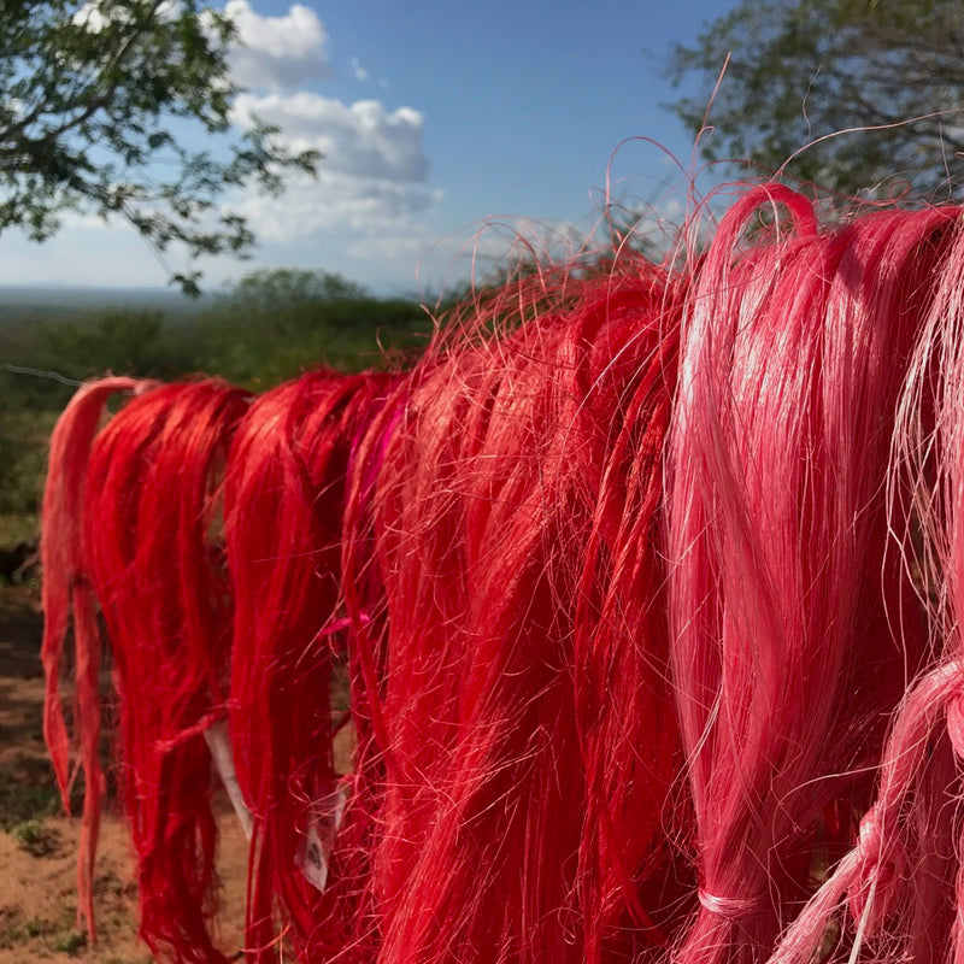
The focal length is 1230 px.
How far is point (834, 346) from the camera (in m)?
0.738
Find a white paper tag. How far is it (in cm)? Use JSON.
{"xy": [228, 771], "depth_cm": 109.2}
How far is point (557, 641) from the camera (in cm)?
83.4
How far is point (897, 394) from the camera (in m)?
0.736
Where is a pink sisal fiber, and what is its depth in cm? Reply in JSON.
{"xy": [83, 615], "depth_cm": 119.6}
